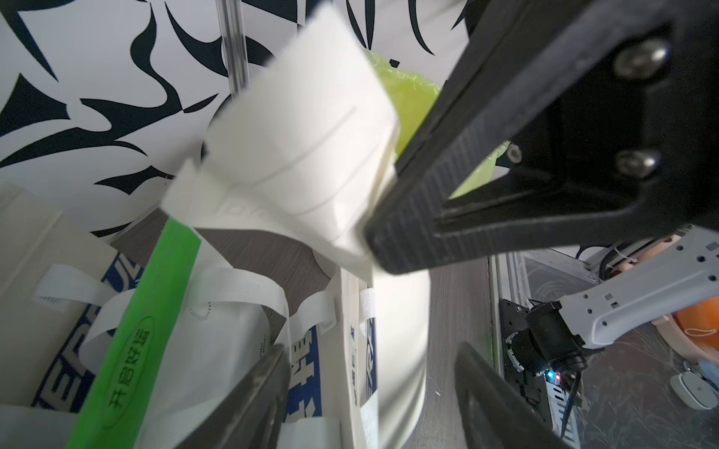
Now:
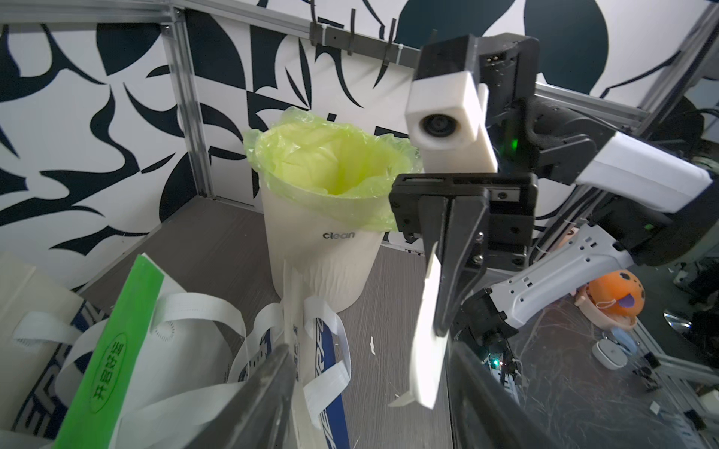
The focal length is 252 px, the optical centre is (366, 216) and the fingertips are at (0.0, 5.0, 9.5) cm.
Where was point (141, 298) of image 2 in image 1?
[172, 271]
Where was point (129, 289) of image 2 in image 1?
[158, 258]
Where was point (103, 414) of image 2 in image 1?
[120, 428]
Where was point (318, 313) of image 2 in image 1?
[374, 311]
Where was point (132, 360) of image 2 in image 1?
[159, 352]
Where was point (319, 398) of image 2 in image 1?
[378, 427]
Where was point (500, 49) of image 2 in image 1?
out of view
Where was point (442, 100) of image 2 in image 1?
out of view
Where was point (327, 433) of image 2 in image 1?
out of view
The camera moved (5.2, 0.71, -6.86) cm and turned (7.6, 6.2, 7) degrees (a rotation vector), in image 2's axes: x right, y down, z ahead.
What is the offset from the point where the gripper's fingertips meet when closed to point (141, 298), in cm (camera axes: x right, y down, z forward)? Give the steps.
Match in image 1: (172, 271)
Lens distortion: small
Without the rotation = (172, 271) rotated by (-7.6, -6.2, -7) degrees = (125, 344)
Disparity in y = 344 − 298 = 46 px
Pixels from centre = 344 − 216 = 128 px
Depth = (focal length × move down − pixels from centre × move ahead) ÷ disparity = (252 × 0.71 − 128 × (-6.86)) ÷ 46 = (178.92 − (-878.08)) ÷ 46 = 1057 ÷ 46 = 23.0 cm
Right of the camera ≈ -20.7 cm
Down from the camera ≈ 7.1 cm
From the fingertips = (right, down, depth) − fingertips = (-20.7, 7.1, 23.0) − (0.0, 5.0, 9.5) = (-20.7, 2.1, 13.5) cm
Between the fingers? no
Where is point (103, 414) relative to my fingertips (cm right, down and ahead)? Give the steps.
Match in image 1: (120, 428)
Lens distortion: small
Without the rotation = (120, 428) rotated by (-7.6, -6.2, -7) degrees = (53, 570)
Disparity in y = 570 − 414 = 156 px
Pixels from centre = 570 − 216 = 354 px
Depth = (focal length × move down − pixels from centre × move ahead) ÷ disparity = (252 × 0.71 − 354 × (-6.86)) ÷ 156 = (178.92 − (-2428.44)) ÷ 156 = 2607.36 ÷ 156 = 16.7 cm
Right of the camera ≈ -17.5 cm
Down from the camera ≈ 12.3 cm
From the fingertips = (right, down, depth) − fingertips = (-17.5, 12.3, 16.7) − (0.0, 5.0, 9.5) = (-17.5, 7.3, 7.2) cm
Between the fingers? no
